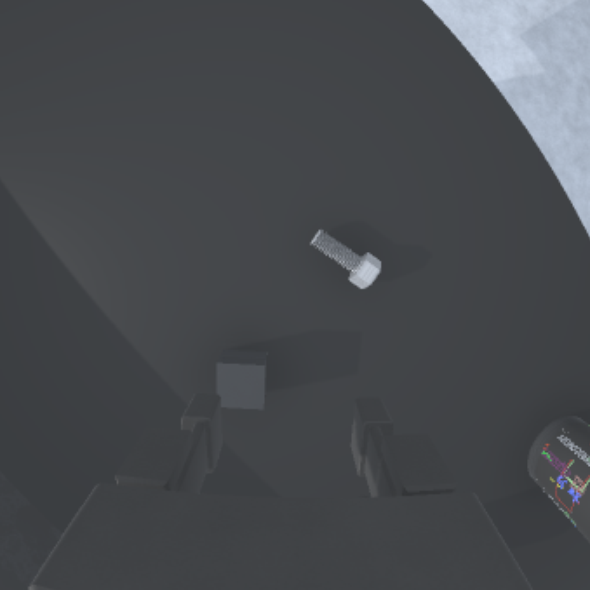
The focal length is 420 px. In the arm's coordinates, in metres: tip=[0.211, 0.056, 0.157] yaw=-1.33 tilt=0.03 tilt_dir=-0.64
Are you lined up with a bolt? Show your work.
Bolt: at (359, 267)
Spot straight below the gripper: (285, 337)
Offset right in the image ≈ 0.044 m
Offset up in the image ≈ 0.050 m
Image right, in the arm's axes = (cos(yaw), sin(yaw)) = (cos(-1.33), sin(-1.33)) = (0.238, -0.971)
Image up, in the arm's axes = (-sin(yaw), cos(yaw)) = (0.971, 0.238)
Move = offset right * image right + offset up * image up = 0.044 * (0.238, -0.971) + 0.050 * (0.971, 0.238) = (0.059, -0.031) m
Target = tip + move = (0.211, 0.056) + (0.059, -0.031) = (0.270, 0.025) m
Length of the move = sqrt(0.059^2 + (-0.031)^2) = 0.067 m
Lined up (within 0.02 m)? 0.067 >= 0.02, so no
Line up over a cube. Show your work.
Cube: at (242, 378)
Spot straight below the gripper: (285, 337)
Offset right in the image ≈ -0.026 m
Offset up in the image ≈ -0.018 m
Image right, in the arm's axes = (cos(yaw), sin(yaw)) = (cos(-1.33), sin(-1.33)) = (0.238, -0.971)
Image up, in the arm's axes = (-sin(yaw), cos(yaw)) = (0.971, 0.238)
Move = offset right * image right + offset up * image up = -0.026 * (0.238, -0.971) + (-0.018) * (0.971, 0.238) = (-0.024, 0.021) m
Target = tip + move = (0.211, 0.056) + (-0.024, 0.021) = (0.187, 0.077) m
Length of the move = sqrt((-0.024)^2 + 0.021^2) = 0.032 m
Lined up before moving (within 0.02 m)? 0.032 >= 0.02, so no
